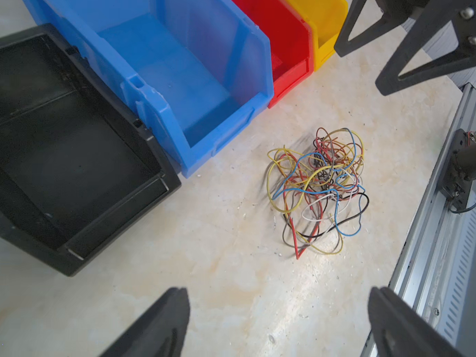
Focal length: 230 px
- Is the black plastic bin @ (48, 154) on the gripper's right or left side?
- The answer is left.
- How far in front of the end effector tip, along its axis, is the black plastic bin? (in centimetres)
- 15.7 centimeters in the pointing direction.
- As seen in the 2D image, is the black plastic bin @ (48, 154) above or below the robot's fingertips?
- The black plastic bin @ (48, 154) appears above the robot's fingertips in the 2D image.
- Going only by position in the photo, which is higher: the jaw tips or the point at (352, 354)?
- The jaw tips are higher in the photo.
